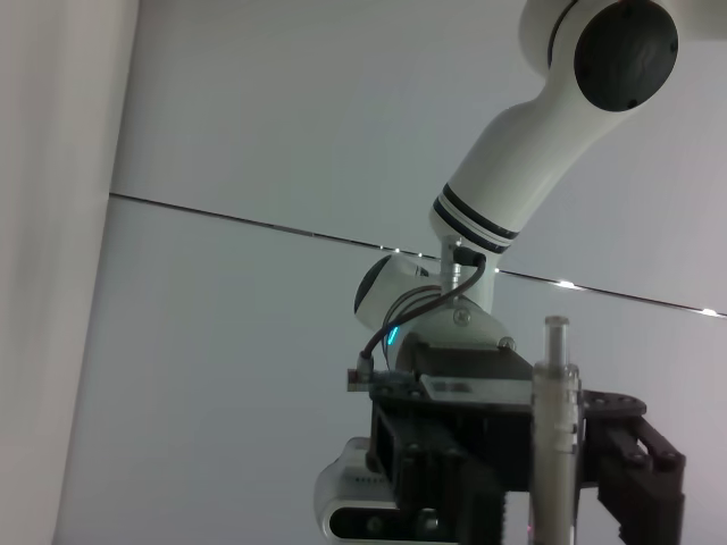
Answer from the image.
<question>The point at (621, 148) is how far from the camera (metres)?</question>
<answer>0.762</answer>
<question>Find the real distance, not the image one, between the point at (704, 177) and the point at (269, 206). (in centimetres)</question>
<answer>48.5</answer>
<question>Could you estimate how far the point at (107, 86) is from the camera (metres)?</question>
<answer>0.618</answer>
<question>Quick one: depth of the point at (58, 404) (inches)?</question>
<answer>26.4</answer>
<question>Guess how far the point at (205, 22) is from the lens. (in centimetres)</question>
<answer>68.7</answer>
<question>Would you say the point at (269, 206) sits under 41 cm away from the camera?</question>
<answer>No.</answer>
